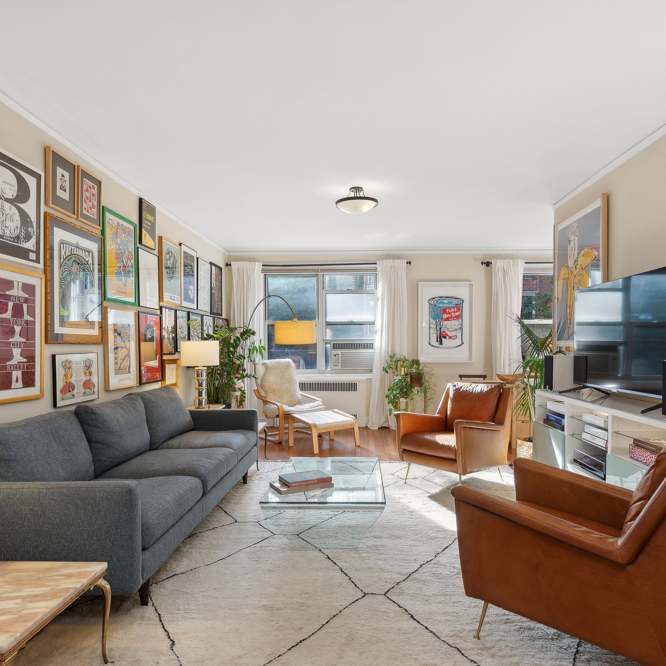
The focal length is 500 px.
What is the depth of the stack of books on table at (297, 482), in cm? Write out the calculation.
Opposite edges: (269, 485), (331, 477)
Actual size ≈ 37.8 cm
Size in the image = √((331 - 269)² + (485 - 477)²) = 63 px
Distance = focal length · actual size / size in the image = 500 · 37.8 / 63 = 300.0 cm
